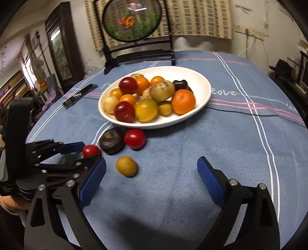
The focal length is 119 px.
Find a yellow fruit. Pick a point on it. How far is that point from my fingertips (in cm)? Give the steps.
Where the fingertips would meet: at (153, 158), depth ≈ 12.9 cm
Yellow fruit: at (126, 166), depth ≈ 13.8 cm
Forward = object depth - fingertip depth = 13.8 - 12.9 = 0.9 cm
Right of the fingertips ≈ -3.3 cm
Down from the fingertips ≈ 1.4 cm
Distance = sqrt(forward^2 + right^2 + down^2) = sqrt(0.9^2 + (-3.3)^2 + 1.4^2) = 3.7 cm
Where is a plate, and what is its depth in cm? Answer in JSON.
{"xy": [202, 81], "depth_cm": 24.6}
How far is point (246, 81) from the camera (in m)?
0.255
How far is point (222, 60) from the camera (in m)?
0.385
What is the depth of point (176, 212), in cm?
10.5
